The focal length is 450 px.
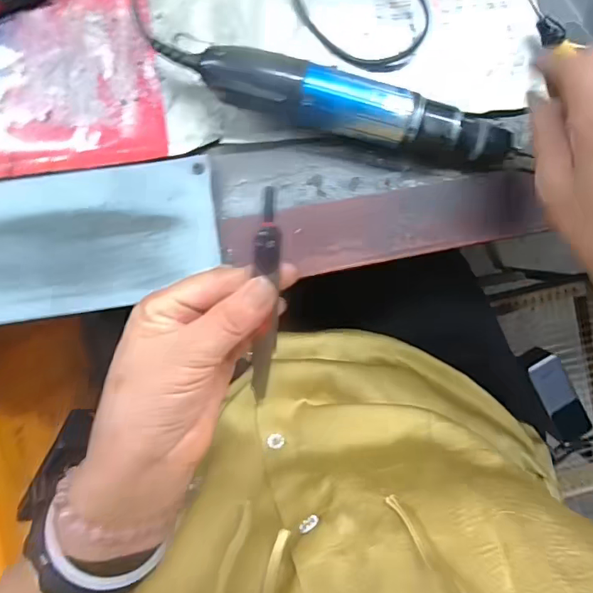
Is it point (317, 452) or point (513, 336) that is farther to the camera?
point (513, 336)

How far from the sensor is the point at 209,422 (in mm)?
260

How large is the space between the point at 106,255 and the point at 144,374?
11.9cm

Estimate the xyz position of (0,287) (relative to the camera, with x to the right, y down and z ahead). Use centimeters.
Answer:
(-19.6, -0.8, 31.5)

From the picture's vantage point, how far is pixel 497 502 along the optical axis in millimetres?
235

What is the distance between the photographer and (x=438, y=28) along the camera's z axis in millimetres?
304

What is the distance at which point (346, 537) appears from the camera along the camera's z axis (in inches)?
9.63

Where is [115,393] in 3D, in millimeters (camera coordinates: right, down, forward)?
(-85, 45, 226)

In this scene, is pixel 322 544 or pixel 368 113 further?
pixel 368 113

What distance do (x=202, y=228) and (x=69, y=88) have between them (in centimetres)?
13.2

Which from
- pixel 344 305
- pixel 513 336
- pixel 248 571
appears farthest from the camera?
pixel 513 336

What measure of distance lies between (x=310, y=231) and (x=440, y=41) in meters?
0.17

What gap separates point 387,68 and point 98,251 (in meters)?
0.24

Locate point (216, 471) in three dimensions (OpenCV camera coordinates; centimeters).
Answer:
(-5.2, 11.3, 31.5)

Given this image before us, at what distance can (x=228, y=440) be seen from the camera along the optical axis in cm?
34.0

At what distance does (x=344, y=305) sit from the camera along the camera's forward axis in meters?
0.51

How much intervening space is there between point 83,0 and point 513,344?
98.7cm

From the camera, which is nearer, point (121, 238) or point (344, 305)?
point (121, 238)

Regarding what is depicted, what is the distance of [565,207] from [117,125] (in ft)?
0.94

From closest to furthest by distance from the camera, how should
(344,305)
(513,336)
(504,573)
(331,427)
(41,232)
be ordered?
1. (504,573)
2. (41,232)
3. (331,427)
4. (344,305)
5. (513,336)

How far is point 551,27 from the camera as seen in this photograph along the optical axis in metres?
0.28

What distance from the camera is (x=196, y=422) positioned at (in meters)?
0.24

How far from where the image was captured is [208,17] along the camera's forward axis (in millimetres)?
298
